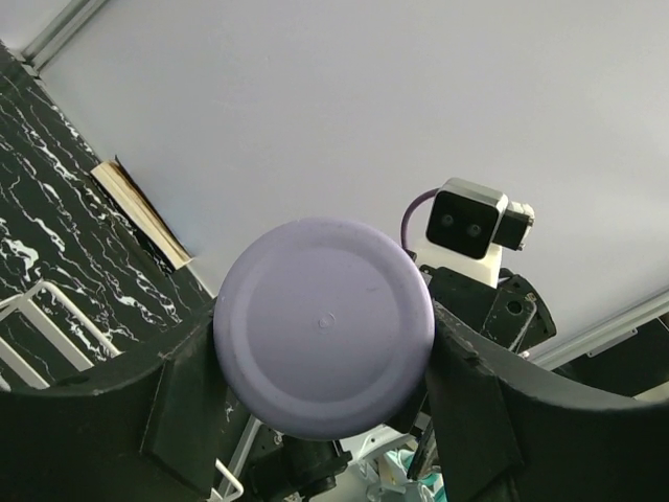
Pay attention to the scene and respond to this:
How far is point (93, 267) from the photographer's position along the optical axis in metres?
0.56

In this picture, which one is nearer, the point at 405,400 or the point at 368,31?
the point at 405,400

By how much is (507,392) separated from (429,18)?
75.0cm

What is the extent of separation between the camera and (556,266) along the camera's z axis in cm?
78.9

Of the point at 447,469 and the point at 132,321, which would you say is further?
the point at 132,321

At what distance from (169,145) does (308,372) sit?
0.78m

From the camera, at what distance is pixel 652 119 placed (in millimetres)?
701

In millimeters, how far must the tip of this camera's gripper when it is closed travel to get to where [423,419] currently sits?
124

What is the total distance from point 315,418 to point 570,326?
877 millimetres

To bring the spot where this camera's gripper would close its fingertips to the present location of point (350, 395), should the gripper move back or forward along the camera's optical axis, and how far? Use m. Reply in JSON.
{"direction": "back", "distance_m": 0.047}

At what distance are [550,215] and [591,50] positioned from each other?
0.28 metres

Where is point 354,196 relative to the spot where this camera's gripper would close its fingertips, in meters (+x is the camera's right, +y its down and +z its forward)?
(0.038, -0.131, 0.628)

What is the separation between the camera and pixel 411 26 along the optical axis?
0.68 m

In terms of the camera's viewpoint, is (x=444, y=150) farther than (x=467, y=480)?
Yes

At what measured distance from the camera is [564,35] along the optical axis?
67.0 centimetres

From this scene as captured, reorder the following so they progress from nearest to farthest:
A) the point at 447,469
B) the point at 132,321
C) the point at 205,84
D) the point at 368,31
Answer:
the point at 447,469, the point at 132,321, the point at 368,31, the point at 205,84

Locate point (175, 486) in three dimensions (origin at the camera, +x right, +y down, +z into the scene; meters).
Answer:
(-0.033, 0.048, 0.084)

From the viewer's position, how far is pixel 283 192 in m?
0.79

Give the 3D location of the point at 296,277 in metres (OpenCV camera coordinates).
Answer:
(-0.010, 0.006, 0.107)

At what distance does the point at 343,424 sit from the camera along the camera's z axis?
0.333 ft

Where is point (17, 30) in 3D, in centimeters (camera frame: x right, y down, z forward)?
(-53.5, -37.6, 67.9)

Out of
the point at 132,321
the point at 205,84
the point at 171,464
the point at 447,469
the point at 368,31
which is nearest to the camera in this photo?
the point at 171,464

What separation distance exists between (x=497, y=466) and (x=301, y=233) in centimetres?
6.9

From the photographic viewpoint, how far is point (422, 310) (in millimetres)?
107

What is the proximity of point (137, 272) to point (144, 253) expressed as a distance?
5.1 cm

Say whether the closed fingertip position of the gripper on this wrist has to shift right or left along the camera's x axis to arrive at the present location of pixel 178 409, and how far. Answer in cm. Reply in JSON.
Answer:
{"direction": "left", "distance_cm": 3.1}

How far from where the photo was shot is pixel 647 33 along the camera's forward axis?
662mm
